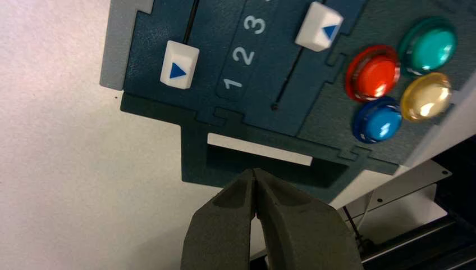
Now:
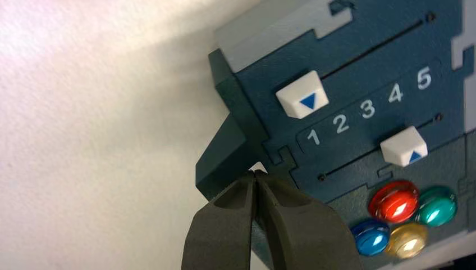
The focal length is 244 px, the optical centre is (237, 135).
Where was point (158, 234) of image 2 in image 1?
[31, 167]
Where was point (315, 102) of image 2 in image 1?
moved
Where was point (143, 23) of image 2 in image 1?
out of view
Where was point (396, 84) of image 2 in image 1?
out of view
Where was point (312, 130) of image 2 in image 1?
moved
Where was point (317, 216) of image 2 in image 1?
on the gripper
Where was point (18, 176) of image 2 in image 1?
out of view
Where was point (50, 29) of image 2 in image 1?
out of view
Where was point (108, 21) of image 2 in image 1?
out of view
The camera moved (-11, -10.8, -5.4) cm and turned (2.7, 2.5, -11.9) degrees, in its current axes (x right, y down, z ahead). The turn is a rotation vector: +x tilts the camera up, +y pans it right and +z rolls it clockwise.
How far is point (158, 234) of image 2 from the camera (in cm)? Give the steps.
Match in image 1: (31, 167)
Lens distortion: small
Corrected for the turn = (31, 167) rotated by (-2.7, -2.5, 11.9) degrees = (8, 134)
Disparity in x = 8 − 158 = -150 px
Pixels from centre = 8 − 237 = -229 px
Depth = (focal length × move right − pixels from centre × move ahead) ÷ disparity = (244 × (-11) − (-229) × (-5.4)) ÷ (-150) = (-2684 − 1236.6) ÷ (-150) = -3920.6 ÷ (-150) = 26.1 cm
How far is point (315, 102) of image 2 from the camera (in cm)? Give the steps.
Match in image 1: it moved, so can't triangulate
Estimated depth ≈ 10.1 cm
